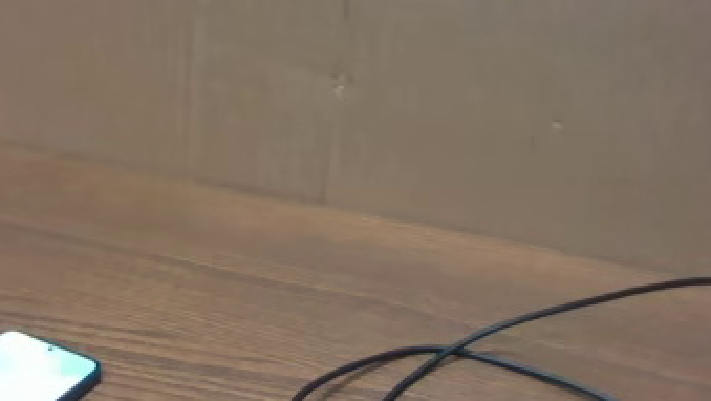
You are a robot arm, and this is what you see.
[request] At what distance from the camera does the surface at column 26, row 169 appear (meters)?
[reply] 0.665 m.
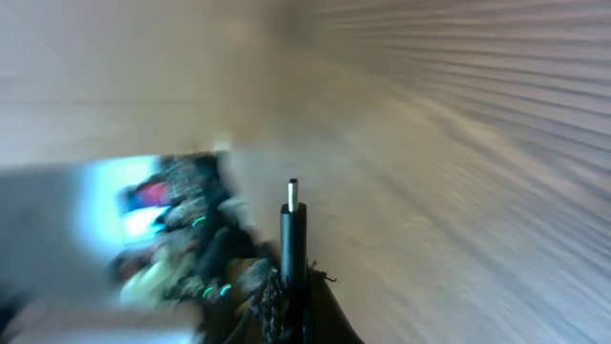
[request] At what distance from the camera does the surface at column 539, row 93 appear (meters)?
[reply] 0.153 m.
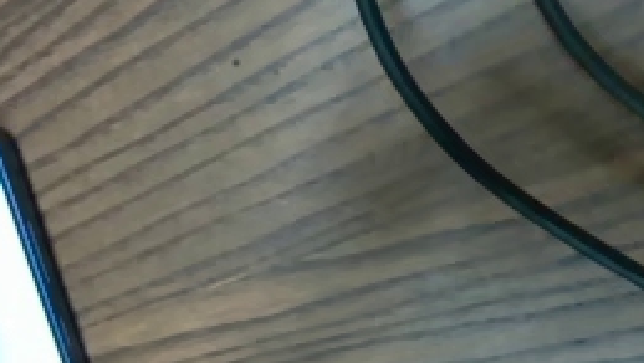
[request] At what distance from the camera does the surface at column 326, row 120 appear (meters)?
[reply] 0.216 m.
